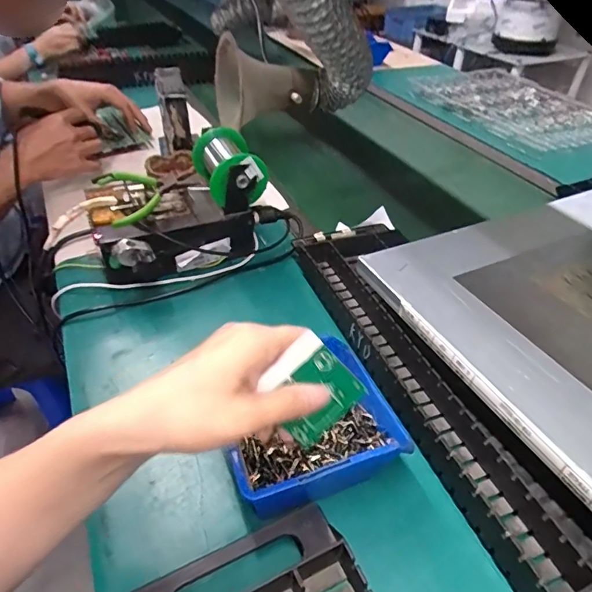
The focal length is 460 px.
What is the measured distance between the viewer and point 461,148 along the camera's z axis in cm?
92.5

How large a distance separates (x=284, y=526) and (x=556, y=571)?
189 millimetres

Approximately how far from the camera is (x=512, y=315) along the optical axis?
0.44 meters

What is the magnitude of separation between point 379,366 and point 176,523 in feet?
0.70

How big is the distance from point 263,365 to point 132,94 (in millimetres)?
1066

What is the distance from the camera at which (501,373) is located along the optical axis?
0.39 meters

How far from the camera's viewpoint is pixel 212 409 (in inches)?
9.12

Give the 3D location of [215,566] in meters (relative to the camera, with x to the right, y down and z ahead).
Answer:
(-0.053, 0.179, 0.307)

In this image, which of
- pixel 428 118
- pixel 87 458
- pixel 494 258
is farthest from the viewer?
pixel 428 118

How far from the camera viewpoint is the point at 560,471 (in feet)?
1.09

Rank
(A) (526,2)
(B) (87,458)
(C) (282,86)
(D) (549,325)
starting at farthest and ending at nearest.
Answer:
1. (A) (526,2)
2. (C) (282,86)
3. (D) (549,325)
4. (B) (87,458)

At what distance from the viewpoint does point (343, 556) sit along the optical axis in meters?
0.32

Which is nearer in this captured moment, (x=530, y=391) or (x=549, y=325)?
(x=530, y=391)

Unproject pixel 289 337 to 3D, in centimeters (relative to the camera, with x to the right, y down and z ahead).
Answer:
(-0.4, 2.4, 26.2)

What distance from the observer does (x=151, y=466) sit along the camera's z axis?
1.222 feet

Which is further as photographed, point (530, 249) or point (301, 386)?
point (530, 249)

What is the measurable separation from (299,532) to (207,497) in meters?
0.08

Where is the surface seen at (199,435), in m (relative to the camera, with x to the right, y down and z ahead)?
(-0.049, 0.071, 0.234)

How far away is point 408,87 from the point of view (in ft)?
3.77

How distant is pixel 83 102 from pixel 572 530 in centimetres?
102.8

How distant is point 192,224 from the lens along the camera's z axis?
545mm

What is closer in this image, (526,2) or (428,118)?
(428,118)

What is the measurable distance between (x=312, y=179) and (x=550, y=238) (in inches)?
15.99
